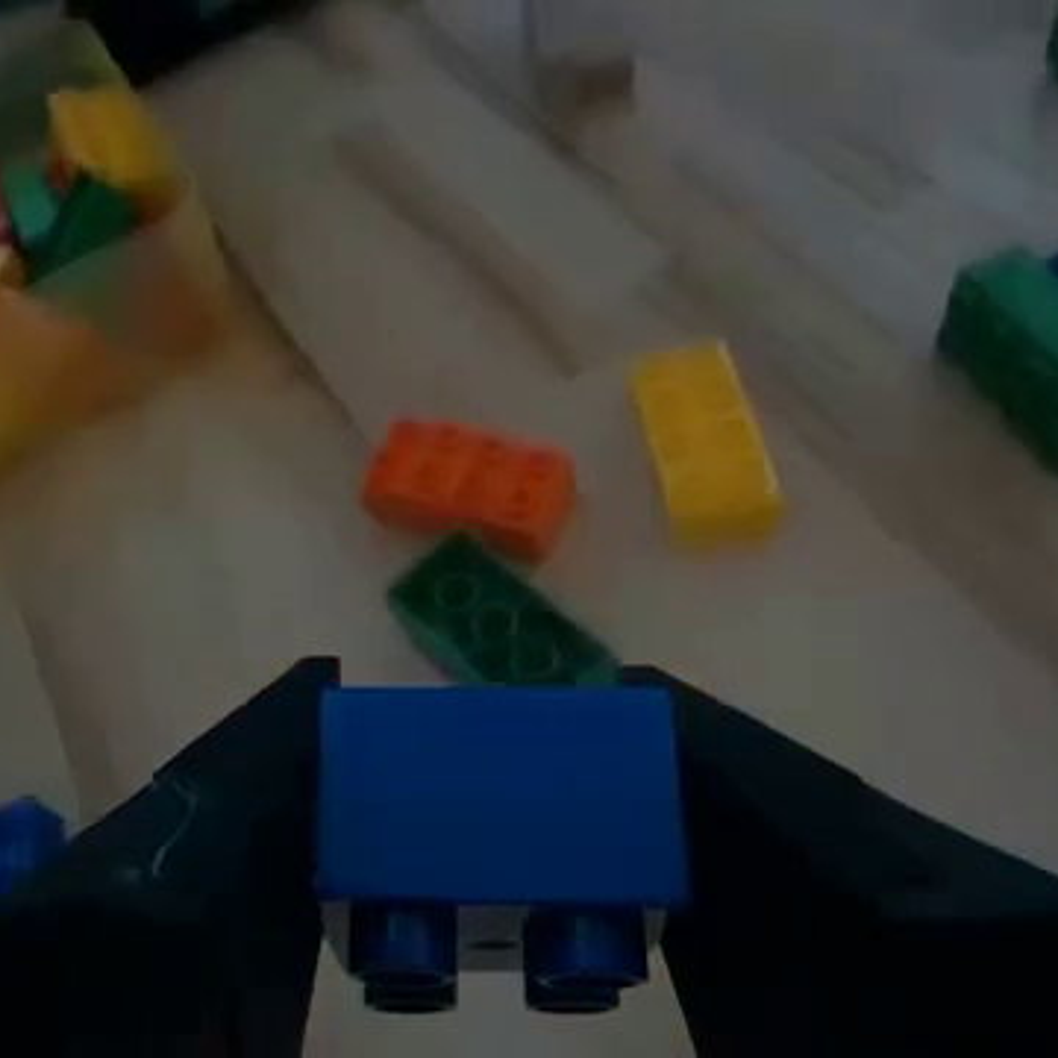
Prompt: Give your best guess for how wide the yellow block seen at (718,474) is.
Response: 32 millimeters.

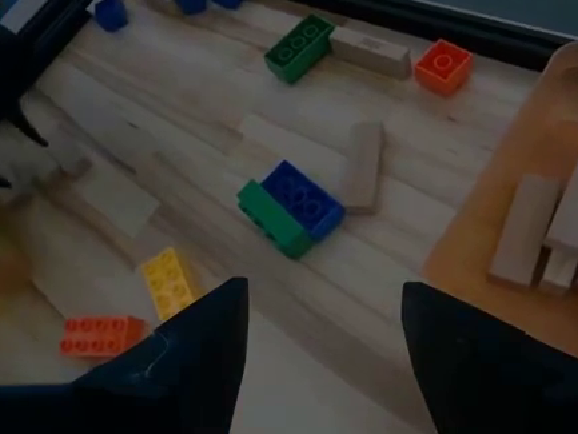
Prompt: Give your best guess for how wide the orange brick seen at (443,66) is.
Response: 37 millimeters.

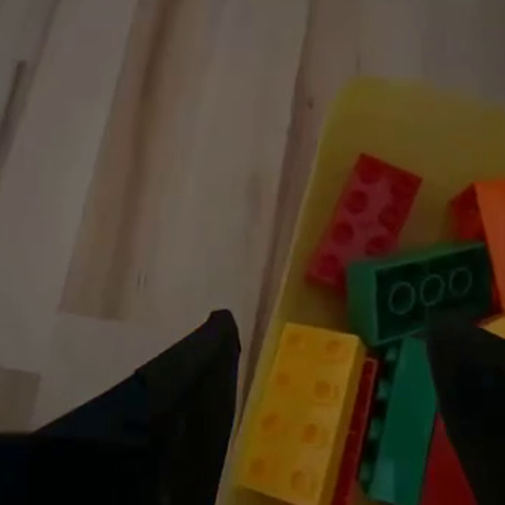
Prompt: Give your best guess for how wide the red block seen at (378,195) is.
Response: 31 millimeters.

